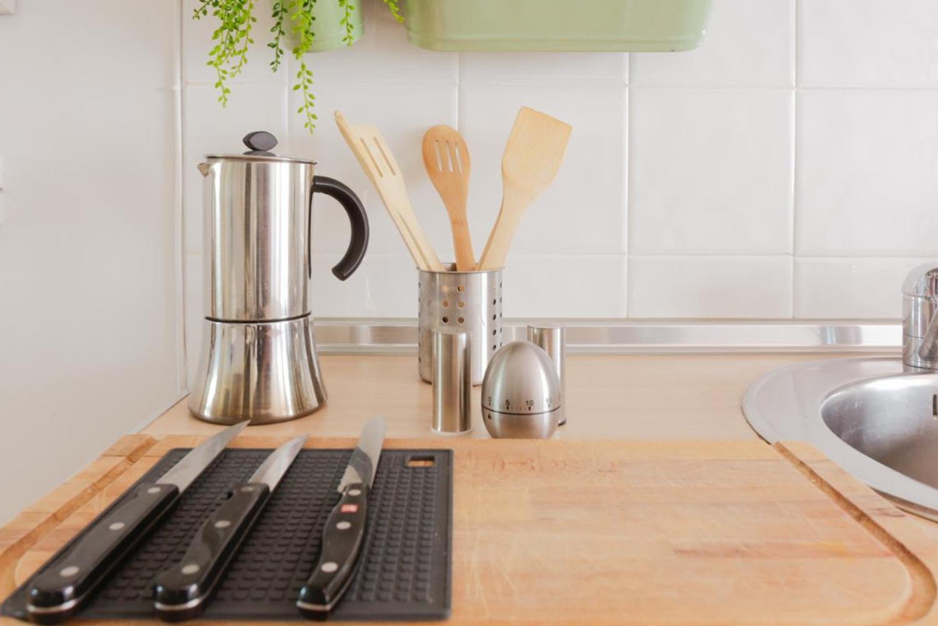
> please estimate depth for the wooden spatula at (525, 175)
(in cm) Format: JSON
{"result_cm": 92.1}
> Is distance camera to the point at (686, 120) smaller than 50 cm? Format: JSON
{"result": false}
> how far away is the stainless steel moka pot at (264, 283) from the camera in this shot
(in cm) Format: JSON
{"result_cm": 75.1}
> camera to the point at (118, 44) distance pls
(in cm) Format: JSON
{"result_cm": 99.0}
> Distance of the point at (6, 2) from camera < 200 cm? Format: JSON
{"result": true}
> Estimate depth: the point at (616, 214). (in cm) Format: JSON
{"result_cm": 101.0}
